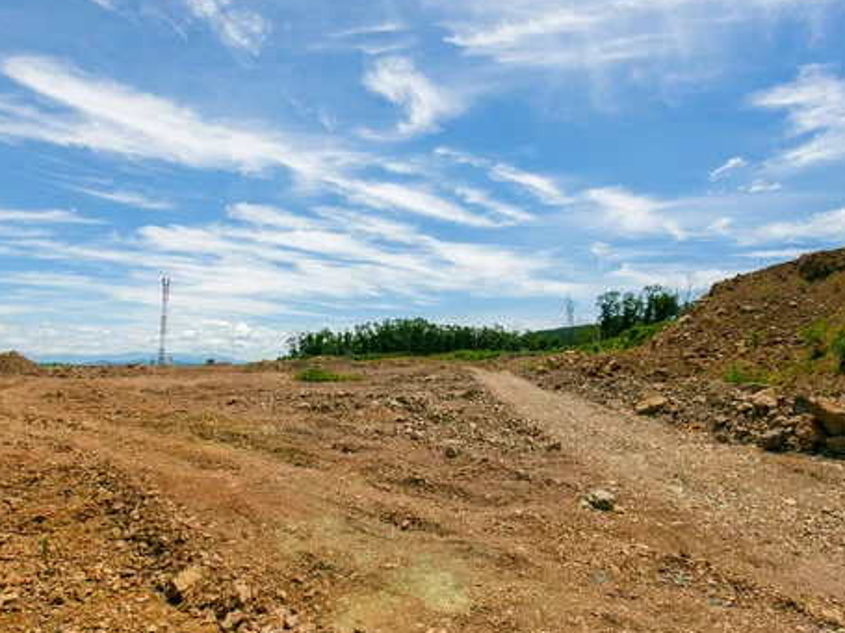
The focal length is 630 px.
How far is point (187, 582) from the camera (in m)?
4.992
